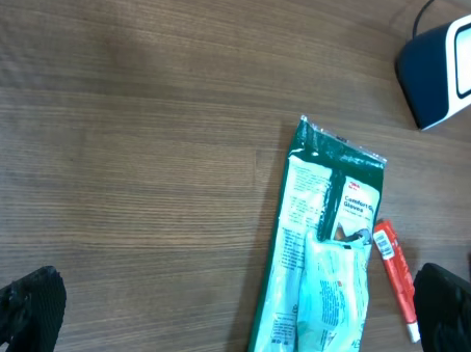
> In a left-to-right scan of the image, is the packet seen at (333, 173) met before or after the midpoint?
After
> Which way does the barcode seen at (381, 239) travel if it's shoved outward, away from the photo's middle, right or left?
Right
